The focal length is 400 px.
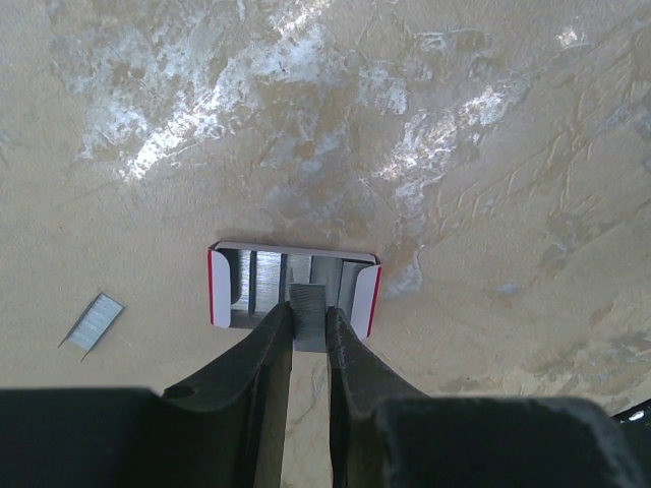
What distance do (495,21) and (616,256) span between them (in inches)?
4.48

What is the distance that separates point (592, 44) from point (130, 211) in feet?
0.617

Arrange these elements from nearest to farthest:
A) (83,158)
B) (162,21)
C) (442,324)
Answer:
(162,21) → (83,158) → (442,324)

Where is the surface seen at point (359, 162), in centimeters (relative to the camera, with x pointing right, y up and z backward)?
(1.1, 3.4, -15.7)

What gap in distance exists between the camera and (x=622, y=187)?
160 millimetres

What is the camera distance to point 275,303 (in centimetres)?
18.2

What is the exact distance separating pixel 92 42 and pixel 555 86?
0.553 feet

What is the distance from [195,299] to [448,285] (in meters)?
0.116

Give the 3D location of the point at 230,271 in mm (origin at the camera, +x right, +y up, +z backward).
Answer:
(-42, -10, -164)

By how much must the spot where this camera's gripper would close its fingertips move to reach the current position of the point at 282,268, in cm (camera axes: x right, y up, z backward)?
(-1.4, 1.5, -2.6)

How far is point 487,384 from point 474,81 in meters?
0.148

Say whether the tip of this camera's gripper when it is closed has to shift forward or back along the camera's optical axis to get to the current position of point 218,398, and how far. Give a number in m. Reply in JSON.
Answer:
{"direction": "back", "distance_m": 0.082}

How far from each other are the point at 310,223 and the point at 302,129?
0.039 m

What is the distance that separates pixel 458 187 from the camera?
0.161m

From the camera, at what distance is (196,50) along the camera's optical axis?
0.141m

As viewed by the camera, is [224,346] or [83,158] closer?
[83,158]

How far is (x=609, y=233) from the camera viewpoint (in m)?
0.169

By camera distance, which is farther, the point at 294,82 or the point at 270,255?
the point at 270,255

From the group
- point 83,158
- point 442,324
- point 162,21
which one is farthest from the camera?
point 442,324

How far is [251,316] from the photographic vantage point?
7.16 inches

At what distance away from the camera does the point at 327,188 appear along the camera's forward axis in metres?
0.162

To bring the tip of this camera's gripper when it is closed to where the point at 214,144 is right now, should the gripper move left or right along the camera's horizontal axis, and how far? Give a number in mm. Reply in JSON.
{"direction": "left", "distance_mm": 38}

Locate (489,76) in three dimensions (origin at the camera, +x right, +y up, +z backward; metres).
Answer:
(0.057, 0.062, -0.143)

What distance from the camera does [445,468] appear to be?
0.096ft

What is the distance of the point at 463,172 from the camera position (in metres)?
0.158

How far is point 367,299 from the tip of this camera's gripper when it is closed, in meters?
0.033
